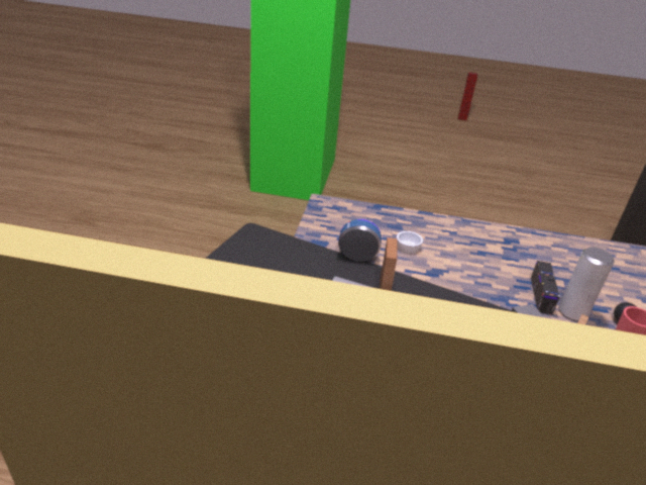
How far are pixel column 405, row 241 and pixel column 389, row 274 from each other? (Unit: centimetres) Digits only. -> 22
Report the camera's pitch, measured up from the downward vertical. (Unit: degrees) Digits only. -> 56
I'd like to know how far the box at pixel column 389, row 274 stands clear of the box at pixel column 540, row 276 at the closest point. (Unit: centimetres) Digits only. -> 28
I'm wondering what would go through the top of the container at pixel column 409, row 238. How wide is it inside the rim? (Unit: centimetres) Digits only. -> 5
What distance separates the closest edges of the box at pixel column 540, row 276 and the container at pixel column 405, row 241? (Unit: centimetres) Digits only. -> 23
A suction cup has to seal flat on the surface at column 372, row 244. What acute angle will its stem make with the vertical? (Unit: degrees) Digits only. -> 89
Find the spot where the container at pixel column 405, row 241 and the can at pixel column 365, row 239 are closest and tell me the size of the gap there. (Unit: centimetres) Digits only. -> 5
